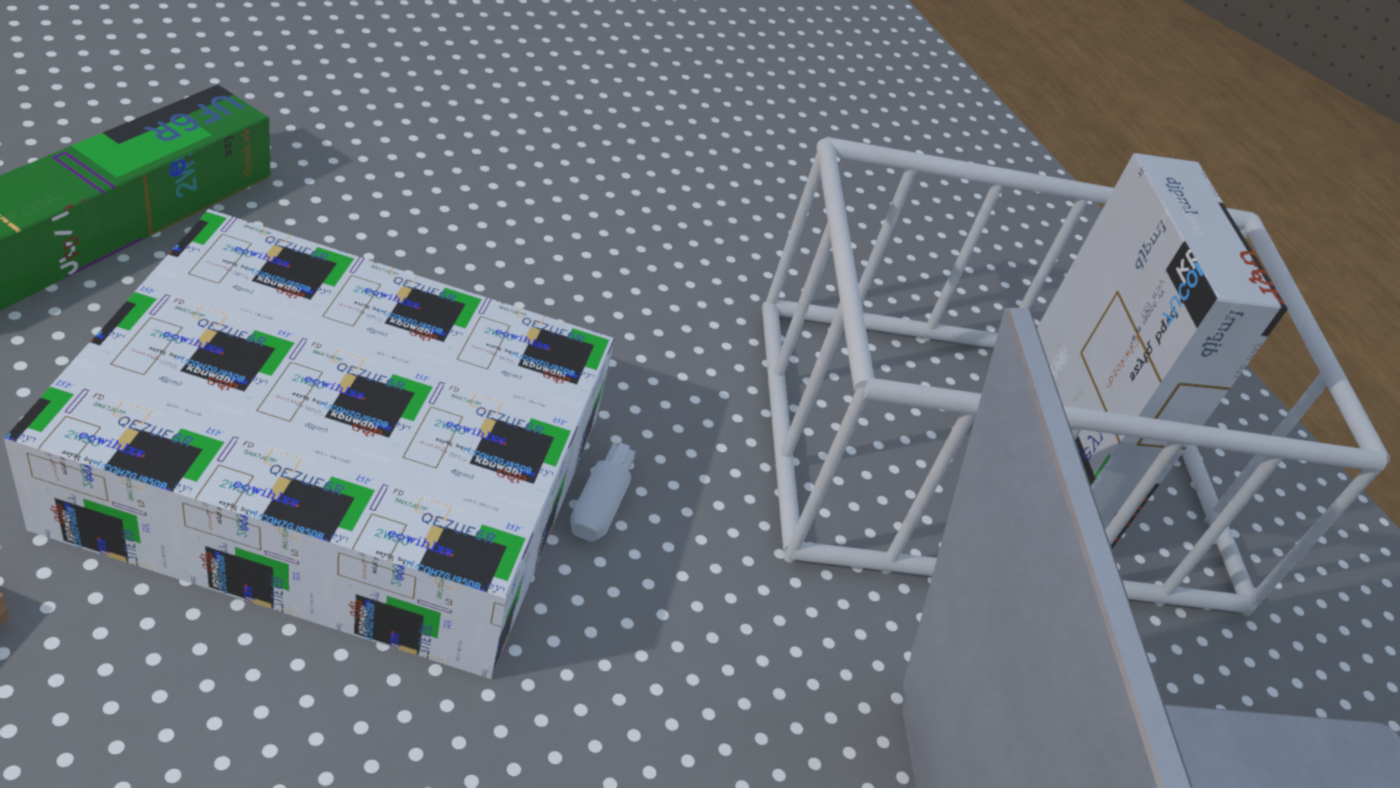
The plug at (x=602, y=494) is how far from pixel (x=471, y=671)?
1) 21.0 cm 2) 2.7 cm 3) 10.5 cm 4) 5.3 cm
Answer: 3)
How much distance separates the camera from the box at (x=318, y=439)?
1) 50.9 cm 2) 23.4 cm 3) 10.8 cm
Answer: 1)
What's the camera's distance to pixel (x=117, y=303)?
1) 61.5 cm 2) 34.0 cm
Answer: 1)
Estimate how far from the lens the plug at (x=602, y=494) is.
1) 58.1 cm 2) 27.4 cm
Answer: 1)
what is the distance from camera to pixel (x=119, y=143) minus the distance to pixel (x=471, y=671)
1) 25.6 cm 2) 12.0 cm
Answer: 2)
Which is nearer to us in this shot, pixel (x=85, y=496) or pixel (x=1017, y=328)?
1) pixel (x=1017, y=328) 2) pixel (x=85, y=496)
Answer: 1)
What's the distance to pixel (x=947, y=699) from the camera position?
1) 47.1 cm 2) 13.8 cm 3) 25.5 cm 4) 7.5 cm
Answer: 1)
